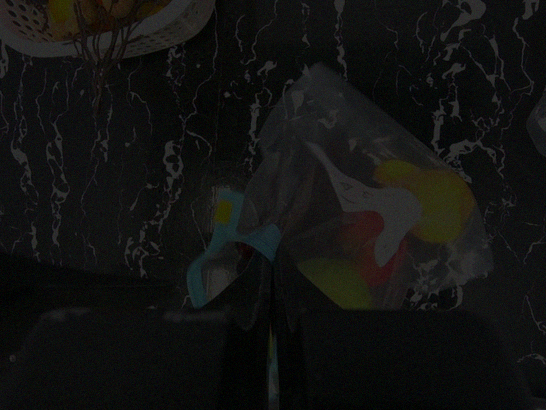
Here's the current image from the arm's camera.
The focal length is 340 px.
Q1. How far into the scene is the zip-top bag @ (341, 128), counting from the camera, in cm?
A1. 34.7

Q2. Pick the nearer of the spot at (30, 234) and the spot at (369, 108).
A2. spot at (369, 108)

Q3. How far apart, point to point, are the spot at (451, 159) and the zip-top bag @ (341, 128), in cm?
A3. 11.4

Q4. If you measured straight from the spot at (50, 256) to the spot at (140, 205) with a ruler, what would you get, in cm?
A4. 14.7

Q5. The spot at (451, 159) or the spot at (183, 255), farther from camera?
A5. spot at (183, 255)

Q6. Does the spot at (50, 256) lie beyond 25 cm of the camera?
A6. yes

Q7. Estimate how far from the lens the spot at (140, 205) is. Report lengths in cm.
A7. 40.0

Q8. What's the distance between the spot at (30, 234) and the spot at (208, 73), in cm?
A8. 31.3

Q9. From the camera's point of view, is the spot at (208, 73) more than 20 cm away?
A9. yes

